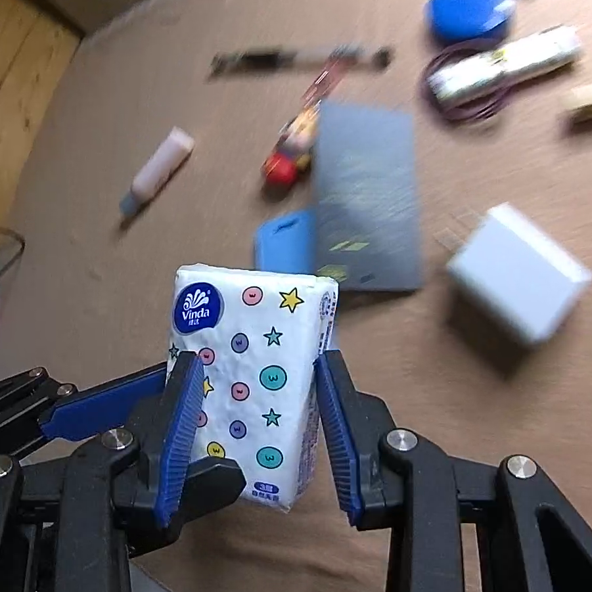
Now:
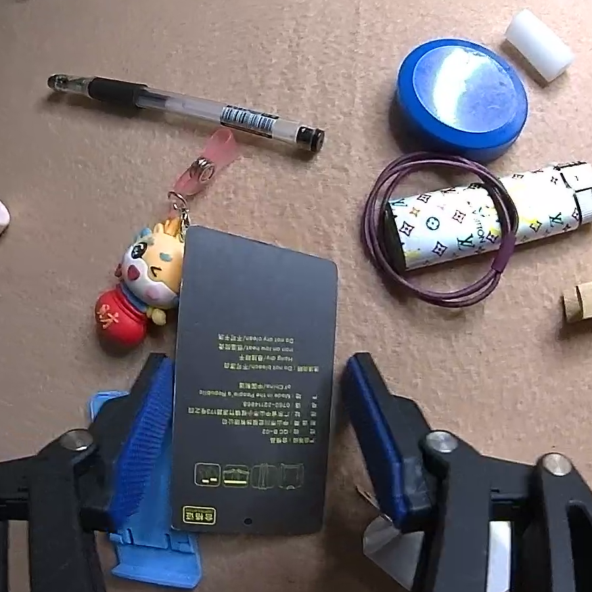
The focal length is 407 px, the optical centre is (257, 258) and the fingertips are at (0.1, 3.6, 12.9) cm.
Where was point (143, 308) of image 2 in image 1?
[293, 158]
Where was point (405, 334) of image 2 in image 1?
[457, 146]
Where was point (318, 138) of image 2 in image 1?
[389, 52]
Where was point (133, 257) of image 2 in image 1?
[284, 128]
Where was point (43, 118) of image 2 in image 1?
[209, 86]
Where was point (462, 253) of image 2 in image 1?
[487, 92]
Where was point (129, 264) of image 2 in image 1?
[282, 132]
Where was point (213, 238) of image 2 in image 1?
[335, 111]
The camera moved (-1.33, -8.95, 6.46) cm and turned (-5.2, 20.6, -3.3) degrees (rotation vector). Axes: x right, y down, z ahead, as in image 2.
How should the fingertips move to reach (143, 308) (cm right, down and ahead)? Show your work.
In image 1: (293, 158)
Lens distortion: small
With the camera's turn undone = (293, 158) rotated by (5.2, -20.6, 3.3) degrees = (150, 112)
Shift in y = 112 − 308 = -196 px
Pixels from centre = 112 − 258 = -146 px
Depth = (focal length × move down − pixels from centre × move ahead) ÷ shift = (407 × (-8.95) − (-146) × 6.46) ÷ (-196) = (-3642.65 − (-943.16)) ÷ (-196) = -2699.49 ÷ (-196) = 13.8 cm
Right of the camera ≈ -4.0 cm
Down from the camera ≈ 1.8 cm
Offset = (right, down, depth) − fingertips = (-4.0, 1.8, 13.8) − (0.1, 3.6, 12.9) = (-4.1, -1.8, 0.9) cm
Between the fingers? maybe
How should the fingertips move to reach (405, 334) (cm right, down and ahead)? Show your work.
In image 1: (457, 146)
Lens distortion: too large to triangulate
Depth by eye ≈ 12.2 cm
Right of the camera ≈ 4.7 cm
Down from the camera ≈ 2.4 cm
Offset = (right, down, depth) − fingertips = (4.7, 2.4, 12.2) − (0.1, 3.6, 12.9) = (4.6, -1.2, -0.7) cm
Between the fingers? maybe
